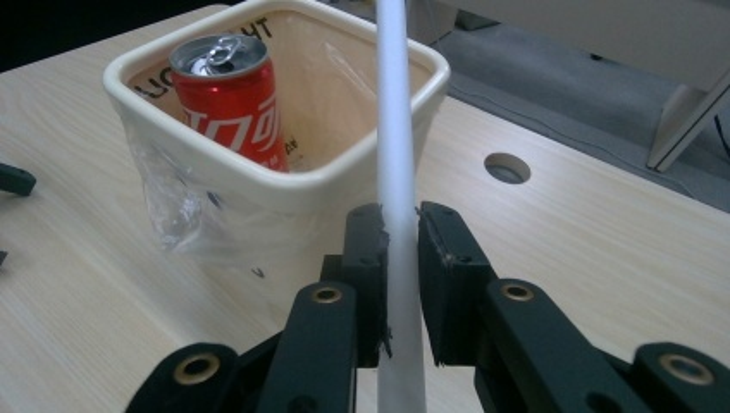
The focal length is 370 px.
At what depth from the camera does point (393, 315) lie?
0.088 meters

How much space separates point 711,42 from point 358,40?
1.440 meters

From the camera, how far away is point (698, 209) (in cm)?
38.1

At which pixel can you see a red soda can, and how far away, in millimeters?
(231, 98), 201 millimeters

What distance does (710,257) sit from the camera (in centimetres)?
34.1

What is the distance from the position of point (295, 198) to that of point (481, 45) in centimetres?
215.0

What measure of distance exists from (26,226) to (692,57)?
5.499 feet

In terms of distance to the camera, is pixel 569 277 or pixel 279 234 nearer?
pixel 279 234

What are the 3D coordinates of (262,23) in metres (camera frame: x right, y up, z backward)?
(-0.076, 0.139, -0.280)

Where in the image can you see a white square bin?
[284,188]

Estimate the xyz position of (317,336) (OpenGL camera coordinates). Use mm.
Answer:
(-7, -21, -60)

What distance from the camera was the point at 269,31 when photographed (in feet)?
0.949

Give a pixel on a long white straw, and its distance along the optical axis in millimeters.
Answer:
(396, 162), 108 millimeters

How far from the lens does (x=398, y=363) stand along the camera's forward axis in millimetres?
84

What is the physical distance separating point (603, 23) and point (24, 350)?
5.384 ft

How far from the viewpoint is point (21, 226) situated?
305mm

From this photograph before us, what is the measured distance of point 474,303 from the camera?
7.6 centimetres

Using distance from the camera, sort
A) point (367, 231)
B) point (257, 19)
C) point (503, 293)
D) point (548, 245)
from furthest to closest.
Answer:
1. point (548, 245)
2. point (257, 19)
3. point (367, 231)
4. point (503, 293)

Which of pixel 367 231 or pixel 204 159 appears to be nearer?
pixel 367 231

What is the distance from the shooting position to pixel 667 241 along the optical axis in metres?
0.349
